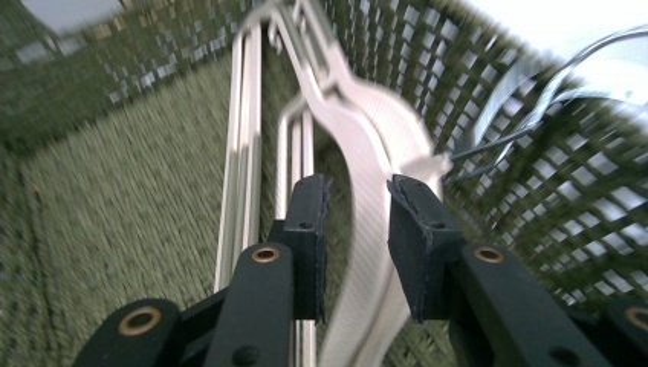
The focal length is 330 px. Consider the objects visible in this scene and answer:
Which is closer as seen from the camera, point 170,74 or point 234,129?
point 234,129

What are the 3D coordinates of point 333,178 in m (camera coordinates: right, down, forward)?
(0.008, -0.003, 0.230)

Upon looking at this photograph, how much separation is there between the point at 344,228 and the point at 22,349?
188mm

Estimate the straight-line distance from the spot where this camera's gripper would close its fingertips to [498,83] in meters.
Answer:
0.081

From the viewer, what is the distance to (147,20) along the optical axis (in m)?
0.244

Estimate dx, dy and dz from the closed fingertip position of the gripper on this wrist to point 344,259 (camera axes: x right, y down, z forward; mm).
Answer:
(3, 40, 92)

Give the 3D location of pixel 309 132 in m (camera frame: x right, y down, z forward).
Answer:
(-0.009, -0.036, 0.237)

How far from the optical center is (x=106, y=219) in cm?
23.3

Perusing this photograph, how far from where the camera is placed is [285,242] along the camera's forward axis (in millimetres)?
76

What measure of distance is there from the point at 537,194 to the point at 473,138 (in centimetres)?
3.9

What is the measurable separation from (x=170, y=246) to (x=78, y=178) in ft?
0.335

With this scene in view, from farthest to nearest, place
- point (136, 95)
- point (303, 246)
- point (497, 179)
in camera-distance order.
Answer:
point (136, 95)
point (497, 179)
point (303, 246)

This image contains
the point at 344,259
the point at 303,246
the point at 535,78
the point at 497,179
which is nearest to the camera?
the point at 303,246

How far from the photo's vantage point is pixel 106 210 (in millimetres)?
236

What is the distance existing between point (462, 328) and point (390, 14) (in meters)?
0.155

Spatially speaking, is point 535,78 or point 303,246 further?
point 535,78

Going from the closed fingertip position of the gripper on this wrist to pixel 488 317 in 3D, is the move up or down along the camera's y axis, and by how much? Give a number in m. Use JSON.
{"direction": "down", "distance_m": 0.016}

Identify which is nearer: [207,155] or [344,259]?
[344,259]

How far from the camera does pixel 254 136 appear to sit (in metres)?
0.246

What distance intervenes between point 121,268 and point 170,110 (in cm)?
12.8

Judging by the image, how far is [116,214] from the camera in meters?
0.234

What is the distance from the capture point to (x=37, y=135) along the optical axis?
0.852 feet

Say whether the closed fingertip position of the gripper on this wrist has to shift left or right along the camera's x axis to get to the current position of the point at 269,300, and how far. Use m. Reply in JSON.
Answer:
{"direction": "left", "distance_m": 0.020}

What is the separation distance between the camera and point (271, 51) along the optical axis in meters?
0.290

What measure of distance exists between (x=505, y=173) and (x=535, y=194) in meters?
0.017

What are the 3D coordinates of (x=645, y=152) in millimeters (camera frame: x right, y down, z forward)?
(100, -9, 102)

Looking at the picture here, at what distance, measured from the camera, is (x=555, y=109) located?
120 millimetres
